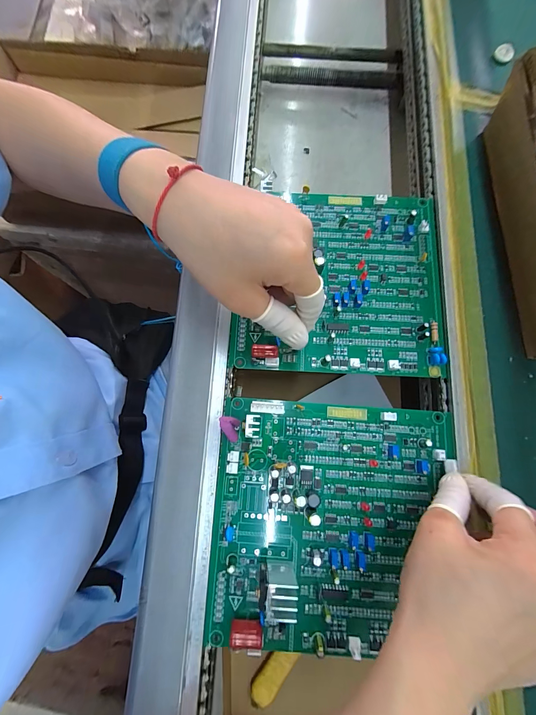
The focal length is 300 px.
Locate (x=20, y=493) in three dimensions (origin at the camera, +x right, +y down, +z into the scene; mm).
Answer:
(-141, 77, 170)

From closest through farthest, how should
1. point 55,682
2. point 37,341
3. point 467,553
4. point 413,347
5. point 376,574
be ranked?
point 467,553
point 37,341
point 376,574
point 413,347
point 55,682

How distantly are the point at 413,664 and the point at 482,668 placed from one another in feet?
0.10

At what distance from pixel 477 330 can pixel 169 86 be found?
0.58 m

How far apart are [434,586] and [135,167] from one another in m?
0.28

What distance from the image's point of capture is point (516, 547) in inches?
6.07

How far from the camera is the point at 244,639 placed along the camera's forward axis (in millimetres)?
203

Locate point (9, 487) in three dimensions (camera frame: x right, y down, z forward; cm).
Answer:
(-14.4, 7.3, 16.6)

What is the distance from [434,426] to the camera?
24.9 cm

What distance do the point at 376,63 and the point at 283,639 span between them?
2.291ft

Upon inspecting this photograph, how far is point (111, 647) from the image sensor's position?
52.5 cm

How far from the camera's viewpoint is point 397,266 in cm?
27.9

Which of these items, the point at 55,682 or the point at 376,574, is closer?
the point at 376,574

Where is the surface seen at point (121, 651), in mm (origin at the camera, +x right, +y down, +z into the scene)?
(-256, 515, 523)

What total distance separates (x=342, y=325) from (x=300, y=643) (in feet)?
0.80

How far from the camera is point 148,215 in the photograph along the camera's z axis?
16.7cm

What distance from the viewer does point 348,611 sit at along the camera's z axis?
0.22 m

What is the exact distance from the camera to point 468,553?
0.16m

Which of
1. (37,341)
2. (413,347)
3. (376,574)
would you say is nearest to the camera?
(37,341)

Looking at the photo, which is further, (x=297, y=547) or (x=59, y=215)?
(x=59, y=215)

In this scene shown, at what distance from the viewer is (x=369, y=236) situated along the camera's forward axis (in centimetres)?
28.6

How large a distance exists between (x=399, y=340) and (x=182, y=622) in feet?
0.90

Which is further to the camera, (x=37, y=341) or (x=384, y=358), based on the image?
(x=384, y=358)
